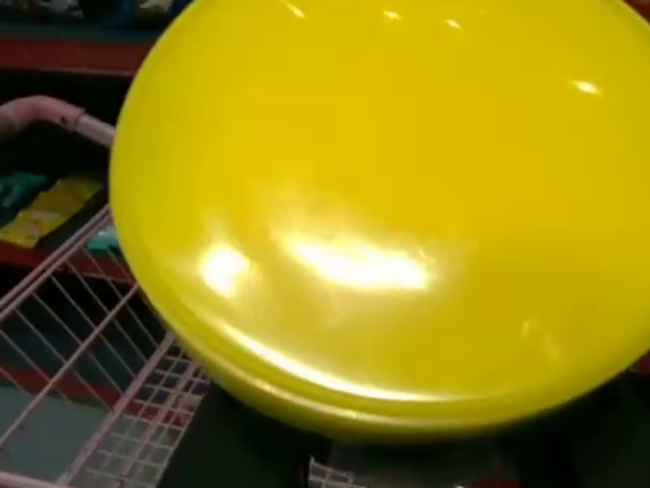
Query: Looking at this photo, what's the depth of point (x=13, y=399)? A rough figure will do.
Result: 1.42 metres.
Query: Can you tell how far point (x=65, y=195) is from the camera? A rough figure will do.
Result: 1.17 metres.
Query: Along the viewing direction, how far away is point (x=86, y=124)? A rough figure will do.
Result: 0.68 metres.
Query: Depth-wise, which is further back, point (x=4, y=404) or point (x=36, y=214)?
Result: Point (x=4, y=404).
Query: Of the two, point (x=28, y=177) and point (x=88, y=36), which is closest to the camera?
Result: Point (x=88, y=36).
